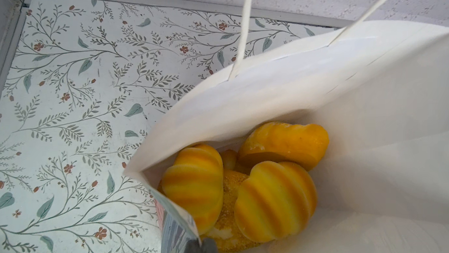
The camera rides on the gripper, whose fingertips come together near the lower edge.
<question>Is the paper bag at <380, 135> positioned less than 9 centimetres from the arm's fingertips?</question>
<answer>no</answer>
